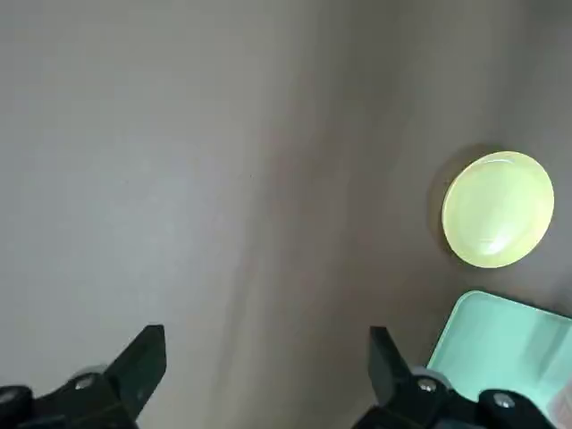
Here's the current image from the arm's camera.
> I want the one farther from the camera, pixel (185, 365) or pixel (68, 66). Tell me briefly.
I'd go with pixel (185, 365).
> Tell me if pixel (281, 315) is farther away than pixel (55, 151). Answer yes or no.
Yes.
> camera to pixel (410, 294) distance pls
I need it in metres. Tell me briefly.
Roughly 0.571 metres.
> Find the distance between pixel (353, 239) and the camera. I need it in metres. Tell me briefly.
Maybe 0.541 metres.
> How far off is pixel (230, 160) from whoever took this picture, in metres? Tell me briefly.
Estimated at 0.496 metres.
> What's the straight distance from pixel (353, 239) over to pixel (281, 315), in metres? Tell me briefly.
Somewhere around 0.168 metres.
